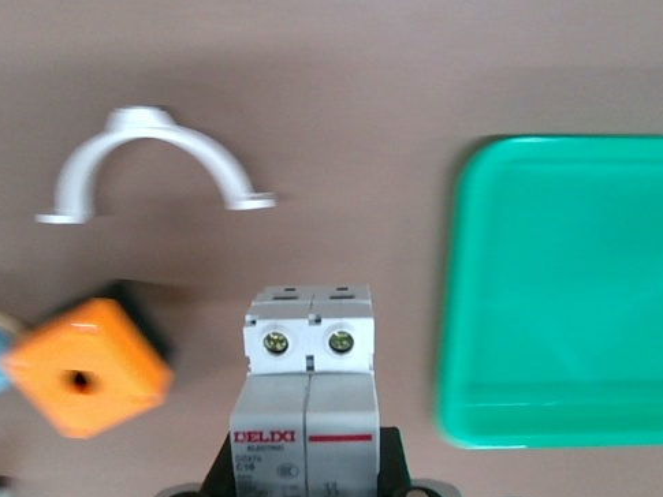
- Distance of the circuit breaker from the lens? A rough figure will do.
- It's about 0.14 meters away.
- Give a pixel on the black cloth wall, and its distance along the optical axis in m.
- I can't answer that: there isn't a black cloth wall in the photo.
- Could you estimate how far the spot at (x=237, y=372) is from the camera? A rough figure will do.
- Roughly 0.44 meters from the viewpoint.
